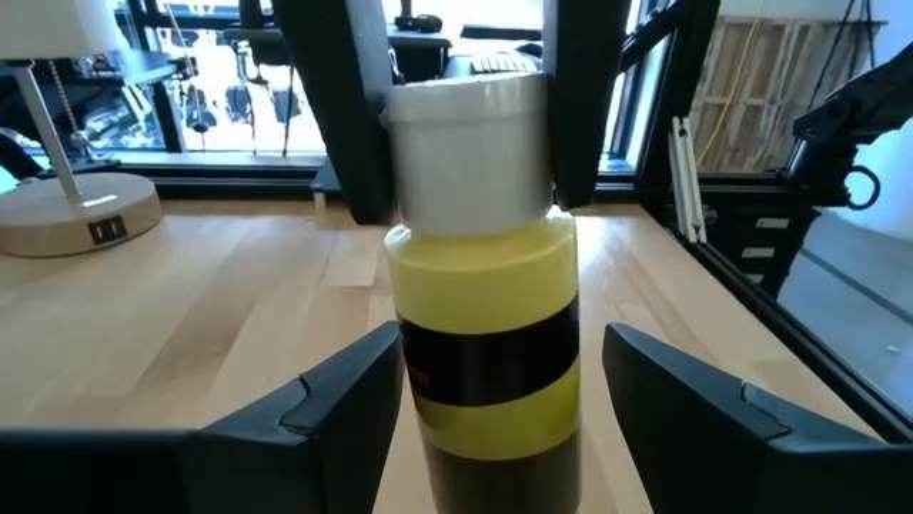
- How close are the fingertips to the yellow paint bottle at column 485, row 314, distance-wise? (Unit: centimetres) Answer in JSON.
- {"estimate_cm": 4.1}
